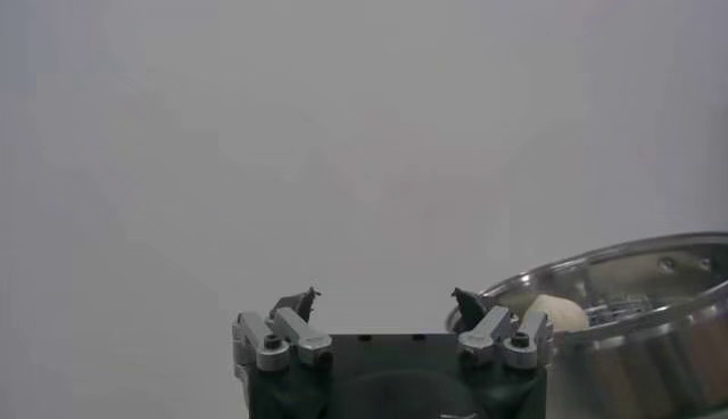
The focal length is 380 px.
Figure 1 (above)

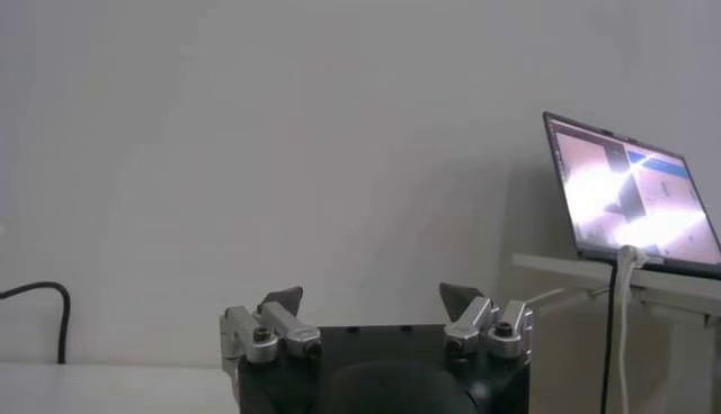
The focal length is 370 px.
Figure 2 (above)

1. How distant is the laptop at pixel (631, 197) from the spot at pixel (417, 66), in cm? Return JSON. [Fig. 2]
{"result_cm": 44.8}
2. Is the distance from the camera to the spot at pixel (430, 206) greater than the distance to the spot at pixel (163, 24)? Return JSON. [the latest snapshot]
{"result": true}
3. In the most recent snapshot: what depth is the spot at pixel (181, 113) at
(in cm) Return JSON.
{"result_cm": 52.7}
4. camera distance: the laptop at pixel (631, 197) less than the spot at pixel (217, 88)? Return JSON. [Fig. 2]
{"result": false}
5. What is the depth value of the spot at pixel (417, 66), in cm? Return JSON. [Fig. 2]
{"result_cm": 64.6}
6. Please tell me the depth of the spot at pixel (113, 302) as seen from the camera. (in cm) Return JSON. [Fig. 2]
{"result_cm": 50.0}
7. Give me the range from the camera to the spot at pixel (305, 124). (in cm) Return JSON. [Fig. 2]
{"result_cm": 58.4}
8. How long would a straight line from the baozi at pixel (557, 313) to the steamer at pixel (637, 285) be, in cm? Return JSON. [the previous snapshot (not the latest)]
{"result_cm": 11.4}
